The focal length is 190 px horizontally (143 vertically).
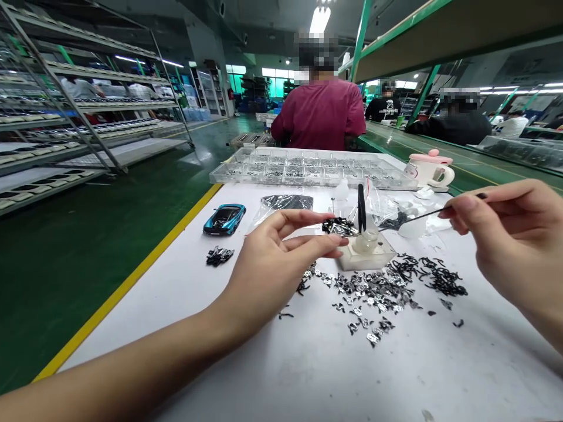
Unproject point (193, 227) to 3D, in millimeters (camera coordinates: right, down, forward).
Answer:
(-139, 35, 326)

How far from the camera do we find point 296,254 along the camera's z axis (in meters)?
0.132

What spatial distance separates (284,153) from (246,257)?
619mm

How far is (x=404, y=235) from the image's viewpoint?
299 millimetres

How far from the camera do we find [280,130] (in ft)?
3.847

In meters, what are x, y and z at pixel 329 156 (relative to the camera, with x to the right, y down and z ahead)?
(0.174, -0.261, 0.651)

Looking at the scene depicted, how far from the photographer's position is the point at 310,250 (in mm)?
132

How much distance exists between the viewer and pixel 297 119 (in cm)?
104.0

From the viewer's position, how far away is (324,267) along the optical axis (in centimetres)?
24.3

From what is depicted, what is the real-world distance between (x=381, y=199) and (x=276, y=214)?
0.263 m

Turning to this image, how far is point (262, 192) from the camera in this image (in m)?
0.434

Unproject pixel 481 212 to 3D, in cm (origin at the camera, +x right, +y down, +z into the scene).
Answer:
(13.7, 0.2, 10.9)

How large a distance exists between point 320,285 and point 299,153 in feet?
1.974

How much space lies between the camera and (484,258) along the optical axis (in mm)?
113

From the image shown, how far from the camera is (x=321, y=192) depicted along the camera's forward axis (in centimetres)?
45.1

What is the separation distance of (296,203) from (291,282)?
258mm
